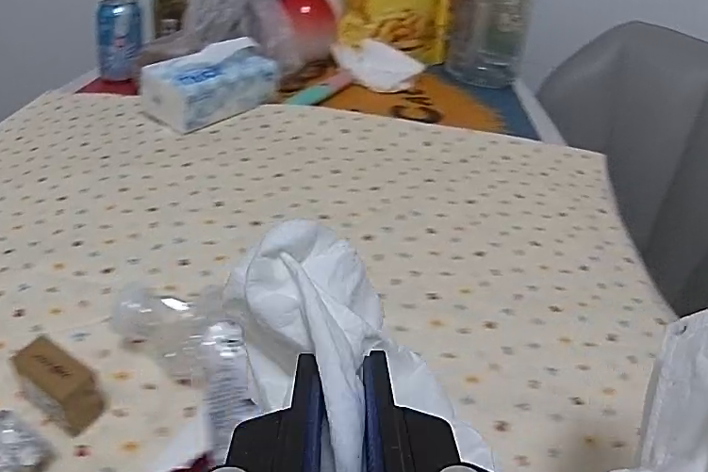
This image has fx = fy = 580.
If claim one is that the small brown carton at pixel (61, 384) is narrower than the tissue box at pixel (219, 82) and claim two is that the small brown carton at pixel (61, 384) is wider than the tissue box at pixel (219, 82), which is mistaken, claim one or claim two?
Claim two
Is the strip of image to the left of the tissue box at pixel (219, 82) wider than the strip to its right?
No
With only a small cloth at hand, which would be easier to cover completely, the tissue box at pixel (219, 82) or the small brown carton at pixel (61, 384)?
The small brown carton
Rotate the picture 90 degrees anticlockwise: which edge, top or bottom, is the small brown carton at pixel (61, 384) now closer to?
Bottom
